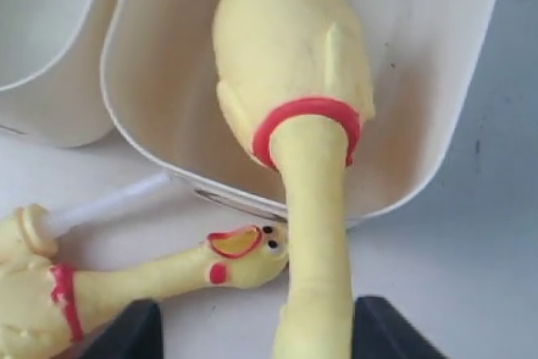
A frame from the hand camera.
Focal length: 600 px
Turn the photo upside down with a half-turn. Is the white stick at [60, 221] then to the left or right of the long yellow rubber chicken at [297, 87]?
Right

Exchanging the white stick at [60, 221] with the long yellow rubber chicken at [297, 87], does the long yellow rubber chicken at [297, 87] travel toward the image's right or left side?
Left

